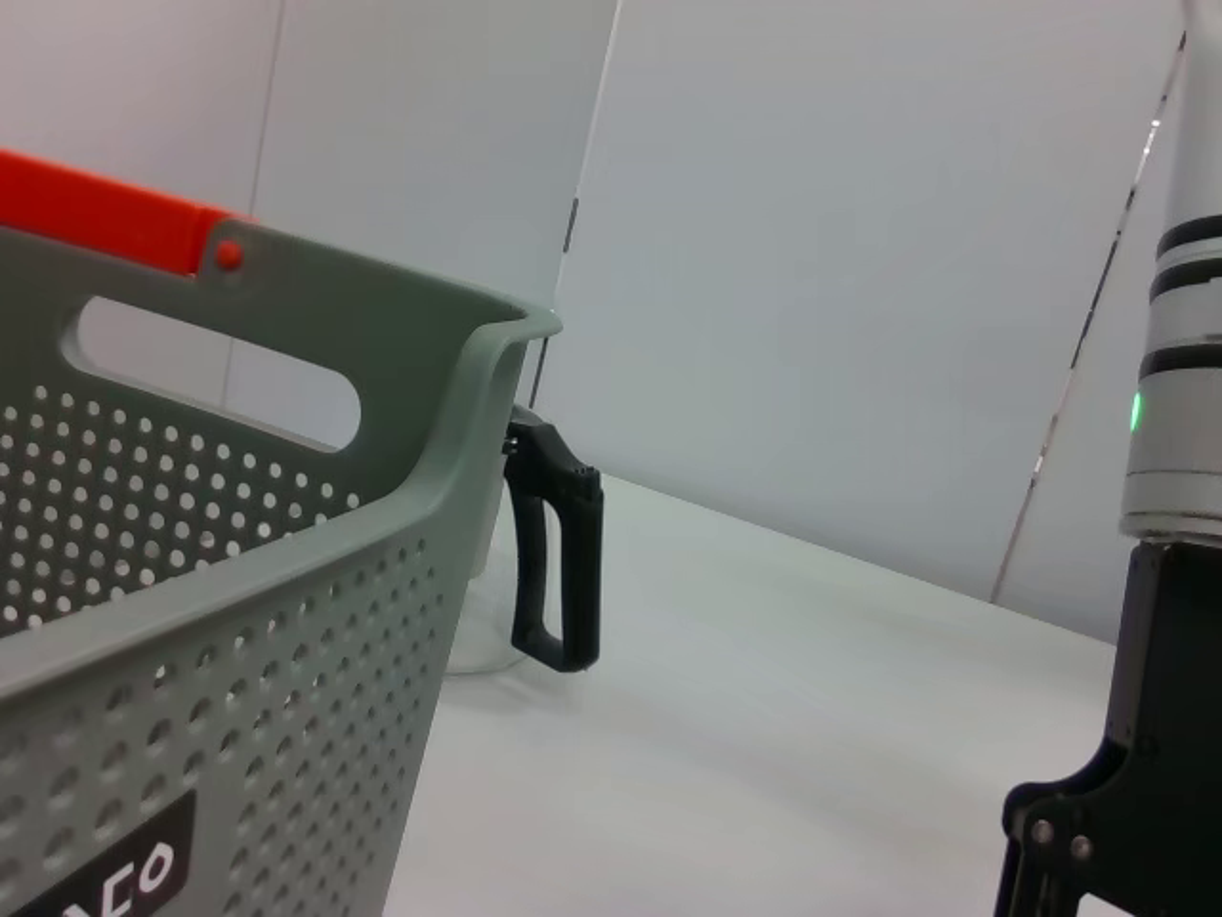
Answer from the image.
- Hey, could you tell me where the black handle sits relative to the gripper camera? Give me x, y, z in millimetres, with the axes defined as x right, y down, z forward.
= -25, 0, 502
